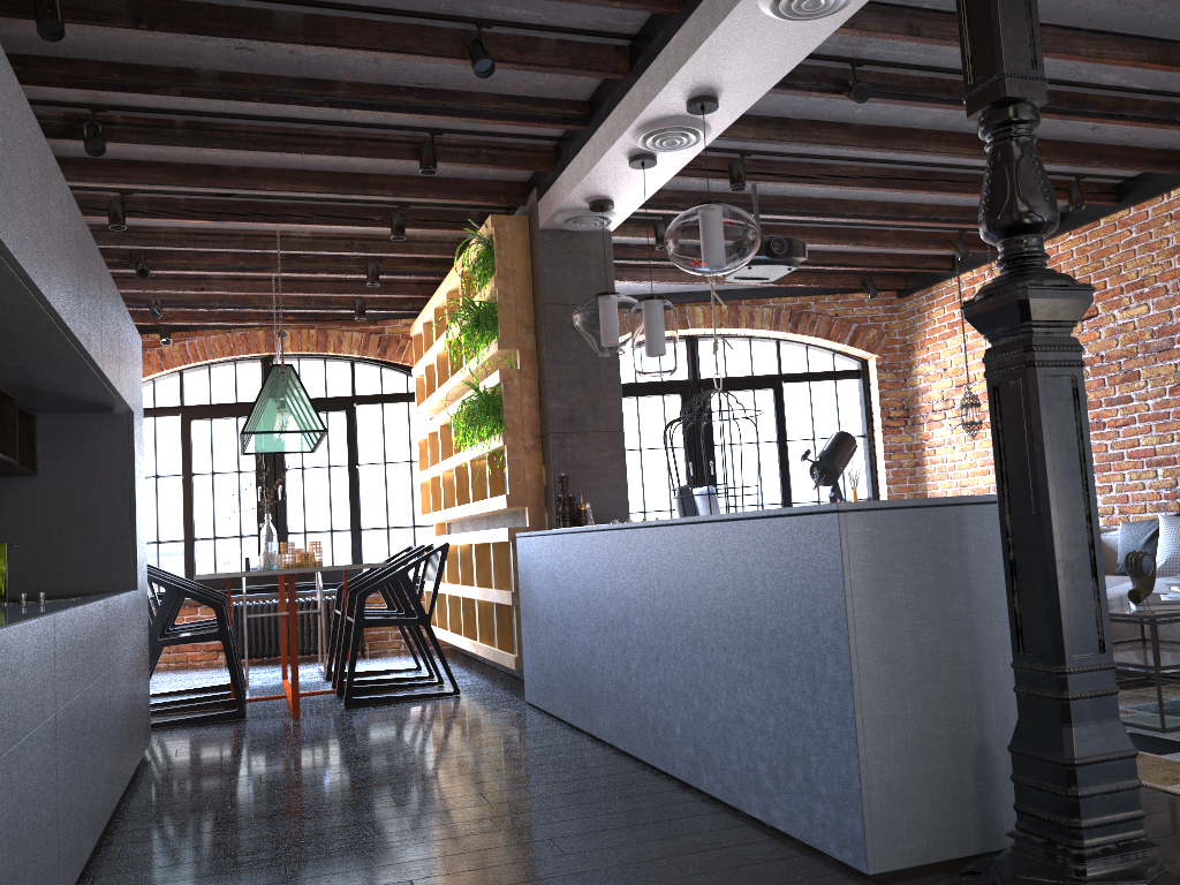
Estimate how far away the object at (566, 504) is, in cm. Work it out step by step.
Edge pixels: (565, 474), (565, 527)
Physical size ~ 26.6 cm
Apparent size = 527 - 474 = 53 px
Focal length ~ 1020 px
Distance = focal length * physical size / apparent size = 1020 * 26.6 / 53 = 511.9 cm
